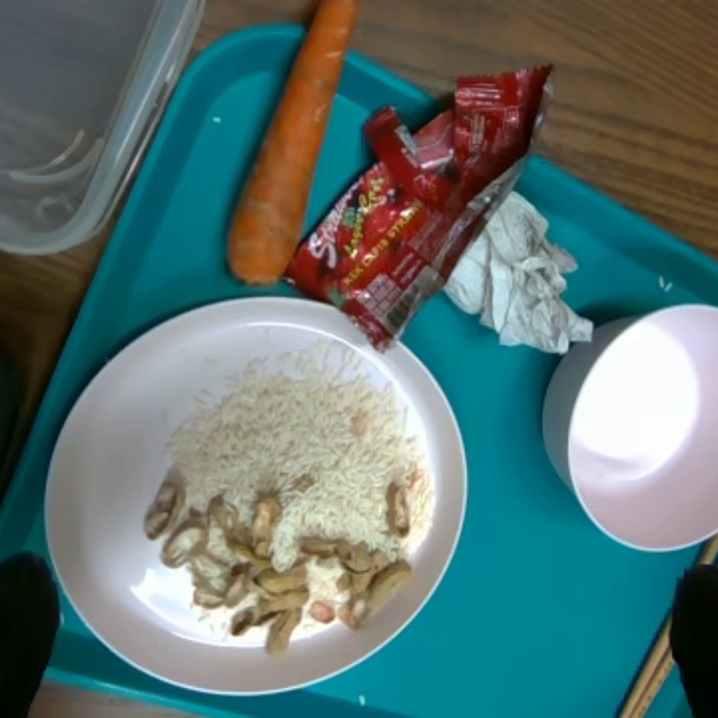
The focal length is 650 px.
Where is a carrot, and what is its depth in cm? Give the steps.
Location: (266, 220)
Edge pixels: (267, 132), (319, 146)
Size in pixels = √((319 − 267)² + (146 − 132)²) = 54 px
Physical size ≈ 2.1 cm
Depth = focal length × physical size / size in pixels = 650 × 2.1 / 54 = 25.3 cm
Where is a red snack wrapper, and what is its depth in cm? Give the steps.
Location: (375, 260)
Edge pixels: (333, 303), (496, 77)
Size in pixels = √((496 − 333)² + (303 − 77)²) = 279 px
Physical size ≈ 11.1 cm
Depth = focal length × physical size / size in pixels = 650 × 11.1 / 279 = 25.9 cm
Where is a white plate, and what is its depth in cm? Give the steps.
Location: (128, 595)
Edge pixels: (46, 496), (465, 496)
Size in pixels = 465 − 46 = 419 px
Physical size ≈ 18.7 cm
Depth = focal length × physical size / size in pixels = 650 × 18.7 / 419 = 29.0 cm
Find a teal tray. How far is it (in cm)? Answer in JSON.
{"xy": [499, 655], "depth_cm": 35.6}
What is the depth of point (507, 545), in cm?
34.5
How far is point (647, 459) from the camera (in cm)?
35.5
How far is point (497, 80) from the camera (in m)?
0.248
